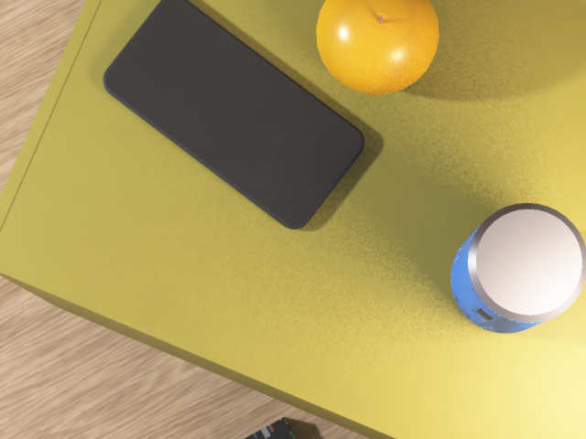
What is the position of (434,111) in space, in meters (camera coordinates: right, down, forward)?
(0.087, -0.066, 1.206)

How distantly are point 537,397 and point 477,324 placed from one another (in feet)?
0.191

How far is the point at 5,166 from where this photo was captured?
1.616 meters

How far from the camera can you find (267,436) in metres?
1.563

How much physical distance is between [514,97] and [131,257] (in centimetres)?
25.4

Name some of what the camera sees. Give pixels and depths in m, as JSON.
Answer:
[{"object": "can", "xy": [519, 268], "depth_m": 1.073}]

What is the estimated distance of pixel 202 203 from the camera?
1199 millimetres

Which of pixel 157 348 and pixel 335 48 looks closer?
pixel 335 48

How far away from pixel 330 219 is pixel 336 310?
55 millimetres

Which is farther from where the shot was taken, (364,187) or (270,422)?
(270,422)

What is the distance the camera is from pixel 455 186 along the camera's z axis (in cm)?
120.1

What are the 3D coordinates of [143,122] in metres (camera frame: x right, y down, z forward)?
(-0.092, -0.060, 1.205)

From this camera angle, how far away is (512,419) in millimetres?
1185

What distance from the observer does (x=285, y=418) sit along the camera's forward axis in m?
1.565

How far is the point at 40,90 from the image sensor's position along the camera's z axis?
1.623 meters

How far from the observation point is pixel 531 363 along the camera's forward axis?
1189mm

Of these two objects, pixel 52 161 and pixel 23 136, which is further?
pixel 23 136

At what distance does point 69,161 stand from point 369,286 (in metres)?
0.199
